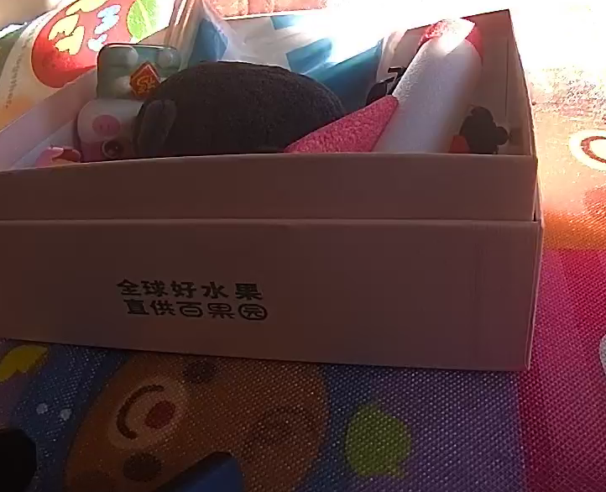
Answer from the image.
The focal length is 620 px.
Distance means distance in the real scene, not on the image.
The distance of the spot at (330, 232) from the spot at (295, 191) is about 0.5 inches.
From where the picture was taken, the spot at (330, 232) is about 6.3 inches away.
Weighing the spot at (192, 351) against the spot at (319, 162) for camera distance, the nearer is the spot at (319, 162).
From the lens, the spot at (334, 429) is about 6.5 inches away.
